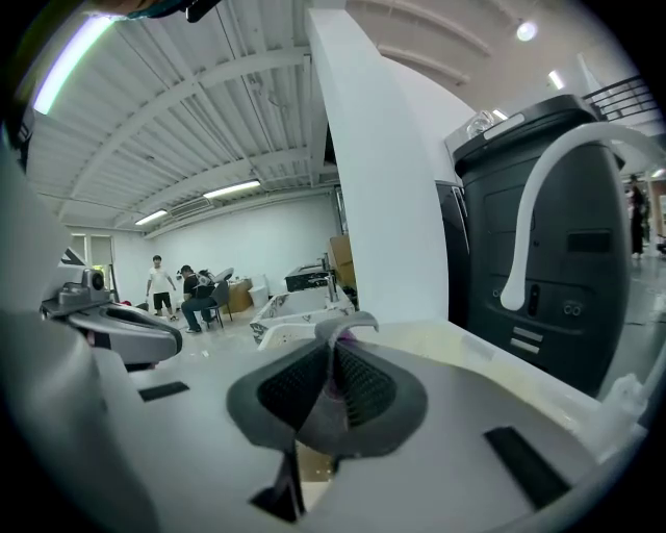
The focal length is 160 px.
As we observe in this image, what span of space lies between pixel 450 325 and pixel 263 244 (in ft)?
13.428

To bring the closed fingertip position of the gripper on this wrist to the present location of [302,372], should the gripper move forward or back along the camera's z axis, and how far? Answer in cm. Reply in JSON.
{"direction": "back", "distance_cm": 3.2}

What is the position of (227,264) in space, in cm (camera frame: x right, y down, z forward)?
(-278.5, 3.4, 365.4)

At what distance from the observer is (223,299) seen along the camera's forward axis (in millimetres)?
2431

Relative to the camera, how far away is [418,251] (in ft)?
1.324

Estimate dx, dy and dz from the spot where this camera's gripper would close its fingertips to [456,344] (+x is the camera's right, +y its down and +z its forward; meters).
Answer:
(0.244, 0.103, 0.133)

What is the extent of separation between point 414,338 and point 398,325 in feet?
0.202

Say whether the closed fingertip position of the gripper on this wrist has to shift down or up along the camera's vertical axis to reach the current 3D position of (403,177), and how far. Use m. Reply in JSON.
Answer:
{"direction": "up", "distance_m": 0.289}

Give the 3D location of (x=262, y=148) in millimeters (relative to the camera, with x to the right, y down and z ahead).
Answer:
(-1197, -1943, 2164)

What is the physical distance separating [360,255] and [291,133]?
8.398 feet

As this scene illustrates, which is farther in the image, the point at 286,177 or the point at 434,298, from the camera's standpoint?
the point at 286,177

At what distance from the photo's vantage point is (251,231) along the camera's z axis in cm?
372.9

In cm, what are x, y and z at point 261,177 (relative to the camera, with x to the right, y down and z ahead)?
(-153.2, -183.0, 292.3)

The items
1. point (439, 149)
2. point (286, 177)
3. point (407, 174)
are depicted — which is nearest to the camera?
point (407, 174)

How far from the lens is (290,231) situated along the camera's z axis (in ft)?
12.571

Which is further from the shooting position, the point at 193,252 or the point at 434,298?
the point at 193,252

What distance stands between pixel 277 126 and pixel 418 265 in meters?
2.612

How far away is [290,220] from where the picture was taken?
3.825 metres

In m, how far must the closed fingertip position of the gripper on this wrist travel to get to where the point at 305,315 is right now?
0.558

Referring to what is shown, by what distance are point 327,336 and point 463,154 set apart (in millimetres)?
609

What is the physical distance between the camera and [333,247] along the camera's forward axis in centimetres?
149.0

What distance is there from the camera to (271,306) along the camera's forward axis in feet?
2.778

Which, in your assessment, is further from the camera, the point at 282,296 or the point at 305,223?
the point at 305,223

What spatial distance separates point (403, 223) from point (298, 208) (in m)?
3.831

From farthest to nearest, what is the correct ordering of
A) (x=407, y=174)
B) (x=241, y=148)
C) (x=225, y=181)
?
(x=225, y=181) > (x=241, y=148) > (x=407, y=174)

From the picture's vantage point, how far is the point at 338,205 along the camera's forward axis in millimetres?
2232

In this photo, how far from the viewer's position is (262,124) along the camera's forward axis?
1621mm
